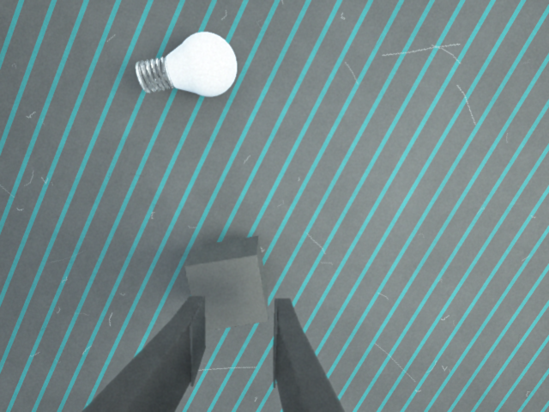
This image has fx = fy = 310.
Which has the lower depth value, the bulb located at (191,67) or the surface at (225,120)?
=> That would be the bulb located at (191,67).
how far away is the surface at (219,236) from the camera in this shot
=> About 16.8 centimeters.
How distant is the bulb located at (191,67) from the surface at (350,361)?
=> Just about 18.0 centimeters.
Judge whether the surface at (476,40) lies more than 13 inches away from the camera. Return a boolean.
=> false
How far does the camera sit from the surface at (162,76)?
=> It's 13.6 centimeters away.
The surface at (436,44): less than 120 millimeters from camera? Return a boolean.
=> false
